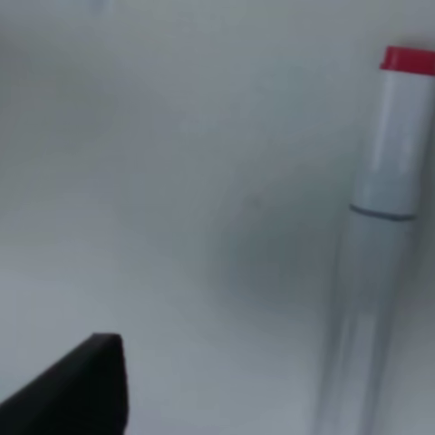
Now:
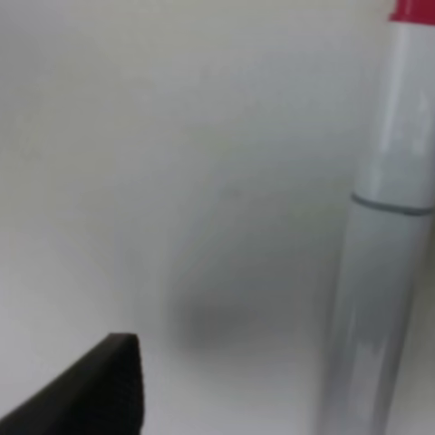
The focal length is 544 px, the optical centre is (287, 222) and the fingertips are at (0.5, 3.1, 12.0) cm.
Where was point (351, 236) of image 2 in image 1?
[347, 238]
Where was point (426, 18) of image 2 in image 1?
[407, 68]
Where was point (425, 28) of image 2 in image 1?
[407, 75]
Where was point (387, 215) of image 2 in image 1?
[376, 220]
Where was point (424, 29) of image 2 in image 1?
[406, 76]
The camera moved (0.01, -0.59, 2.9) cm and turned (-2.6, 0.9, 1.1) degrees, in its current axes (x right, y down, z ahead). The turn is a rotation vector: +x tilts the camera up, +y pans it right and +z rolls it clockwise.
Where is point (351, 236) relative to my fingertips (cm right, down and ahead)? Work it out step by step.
Match in image 1: (347, 238)
Lens distortion: small
With the camera's turn undone = (347, 238) rotated by (2.6, -0.9, -1.1) degrees = (338, 212)
Parallax in y = 212 - 236 = -24 px
Pixels from centre = 212 - 222 = -10 px
Depth = (focal length * move down - pixels from centre * move ahead) / parallax = (544 * (-0.59) - (-10) * 2.9) / (-24) = (-320.96 - (-29)) / (-24) = -291.96 / (-24) = 12.2 cm
Right of the camera = (x - centre x) * depth / focal length = (351 - 287) * 12.2 / 544 = 1.4 cm
Down from the camera = (y - centre y) * depth / focal length = (236 - 222) * 12.2 / 544 = 0.3 cm
Offset = (right, down, depth) - fingertips = (1.4, 0.3, 12.2) - (0.5, 3.1, 12.0) = (0.9, -2.8, 0.2) cm
Is that point where the fingertips would close? no
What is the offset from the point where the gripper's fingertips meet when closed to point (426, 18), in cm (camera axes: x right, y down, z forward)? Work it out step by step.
Match in image 1: (407, 68)
Lens distortion: small
With the camera's turn undone = (407, 68) rotated by (2.6, -0.9, -1.1) degrees = (396, 39)
Parallax in x = 396 - 426 = -30 px
Pixels from centre = 396 - 287 = 109 px
Depth = (focal length * move right - pixels from centre * move ahead) / parallax = (544 * 0.01 - 109 * 2.9) / (-30) = (5.44 - 316.1) / (-30) = -310.66 / (-30) = 10.4 cm
Right of the camera = (x - centre x) * depth / focal length = (426 - 287) * 10.4 / 544 = 2.7 cm
Down from the camera = (y - centre y) * depth / focal length = (18 - 222) * 10.4 / 544 = -3.9 cm
Offset = (right, down, depth) - fingertips = (2.7, -3.9, 10.4) - (0.5, 3.1, 12.0) = (2.2, -7.0, -1.6) cm
Is that point where the fingertips would close? no
